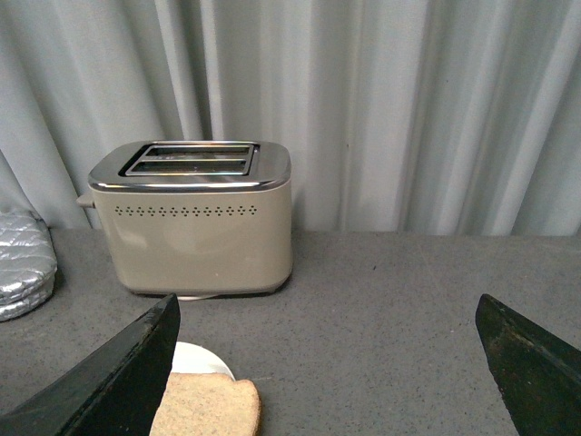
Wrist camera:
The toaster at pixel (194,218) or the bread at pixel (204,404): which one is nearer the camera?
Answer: The bread, by the look of it.
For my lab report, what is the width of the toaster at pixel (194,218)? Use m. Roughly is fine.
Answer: 0.24 m, roughly.
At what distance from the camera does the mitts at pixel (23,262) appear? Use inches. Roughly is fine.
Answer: Roughly 20 in from the viewpoint.
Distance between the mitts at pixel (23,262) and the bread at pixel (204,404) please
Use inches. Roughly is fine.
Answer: About 14 in apart.
